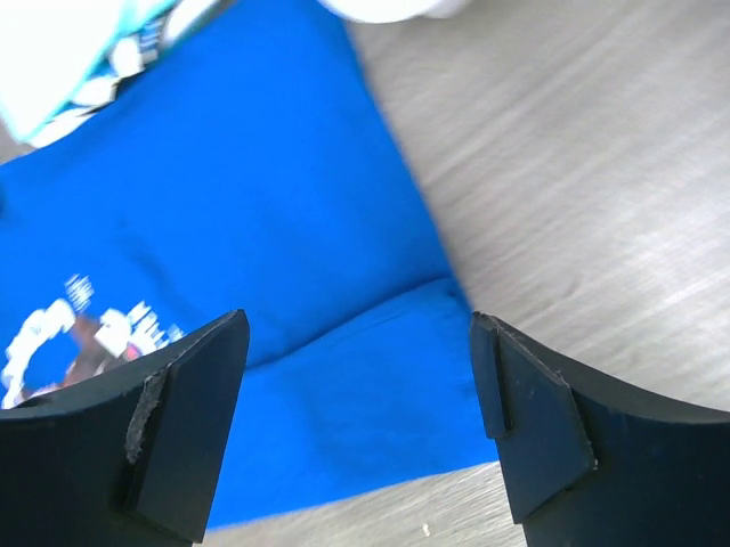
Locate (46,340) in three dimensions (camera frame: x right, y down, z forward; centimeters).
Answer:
(-29.6, 6.2, 40.8)

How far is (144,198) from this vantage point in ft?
1.155

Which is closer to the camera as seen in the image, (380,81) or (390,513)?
(380,81)

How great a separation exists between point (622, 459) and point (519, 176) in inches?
8.62

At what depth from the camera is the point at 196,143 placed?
331mm

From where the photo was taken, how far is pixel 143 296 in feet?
1.195

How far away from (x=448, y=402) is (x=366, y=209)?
135 millimetres

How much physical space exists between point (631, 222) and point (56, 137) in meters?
0.402

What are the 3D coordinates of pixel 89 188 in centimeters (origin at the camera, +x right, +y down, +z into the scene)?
(-22.9, -7.0, 36.6)

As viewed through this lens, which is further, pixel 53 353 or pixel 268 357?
pixel 53 353

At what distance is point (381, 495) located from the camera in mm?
306

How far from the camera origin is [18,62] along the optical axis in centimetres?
32.0

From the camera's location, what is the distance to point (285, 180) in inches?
12.25

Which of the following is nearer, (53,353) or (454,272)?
(454,272)

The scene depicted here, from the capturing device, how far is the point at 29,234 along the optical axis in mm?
403

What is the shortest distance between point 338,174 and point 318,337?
11.3cm

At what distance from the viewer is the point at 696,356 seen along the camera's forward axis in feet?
0.777

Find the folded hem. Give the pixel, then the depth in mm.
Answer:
(376,376), 300 mm
